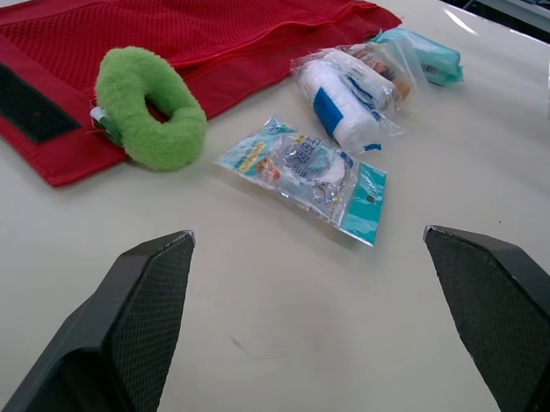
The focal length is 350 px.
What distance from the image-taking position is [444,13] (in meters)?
0.586

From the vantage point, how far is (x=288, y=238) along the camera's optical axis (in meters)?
0.188

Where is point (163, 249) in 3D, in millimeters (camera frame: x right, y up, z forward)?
(-26, -10, 80)

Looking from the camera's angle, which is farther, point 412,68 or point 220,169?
point 412,68

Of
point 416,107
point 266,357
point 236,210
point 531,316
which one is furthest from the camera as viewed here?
point 416,107

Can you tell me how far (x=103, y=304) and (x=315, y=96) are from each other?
0.231m

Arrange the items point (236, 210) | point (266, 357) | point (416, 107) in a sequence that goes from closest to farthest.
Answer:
point (266, 357), point (236, 210), point (416, 107)

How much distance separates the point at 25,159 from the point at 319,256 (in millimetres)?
159

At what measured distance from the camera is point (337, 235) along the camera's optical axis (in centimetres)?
19.8

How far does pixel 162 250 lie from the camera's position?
80 millimetres

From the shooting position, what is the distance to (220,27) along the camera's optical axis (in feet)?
1.079

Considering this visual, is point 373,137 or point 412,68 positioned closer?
point 373,137

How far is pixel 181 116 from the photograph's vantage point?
0.639 feet

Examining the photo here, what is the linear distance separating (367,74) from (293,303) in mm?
204

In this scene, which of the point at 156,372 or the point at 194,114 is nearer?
the point at 156,372

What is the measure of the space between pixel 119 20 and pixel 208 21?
0.270ft

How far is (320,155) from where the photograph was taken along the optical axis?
0.699ft

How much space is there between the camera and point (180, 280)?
0.090m

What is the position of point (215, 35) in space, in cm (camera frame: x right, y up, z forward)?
(-5.4, 15.5, 31.2)

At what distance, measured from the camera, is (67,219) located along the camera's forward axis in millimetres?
160

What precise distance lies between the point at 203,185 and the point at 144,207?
3.6cm

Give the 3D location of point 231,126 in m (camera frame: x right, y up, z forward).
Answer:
(-0.031, 0.056, 0.243)
